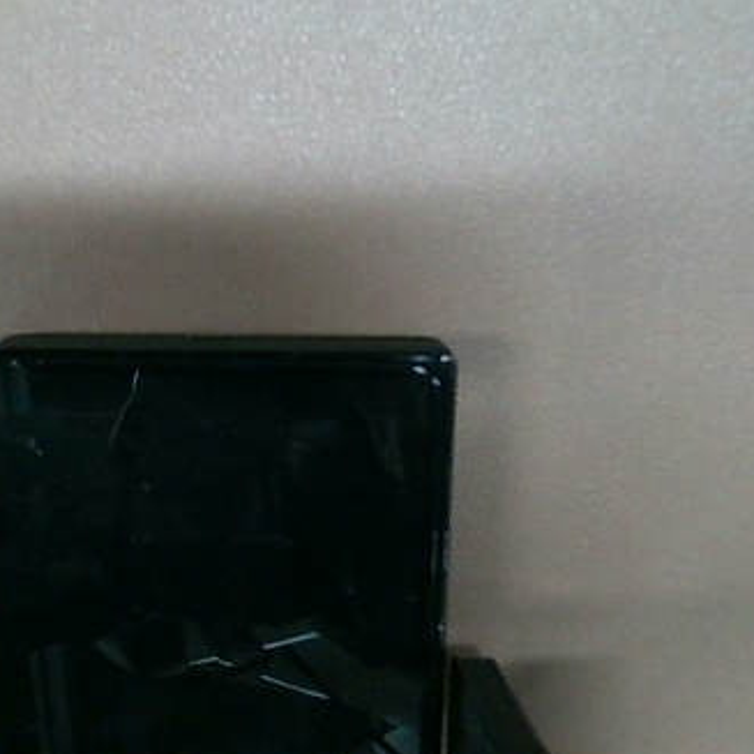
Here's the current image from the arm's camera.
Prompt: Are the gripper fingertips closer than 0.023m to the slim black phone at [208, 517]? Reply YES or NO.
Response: NO

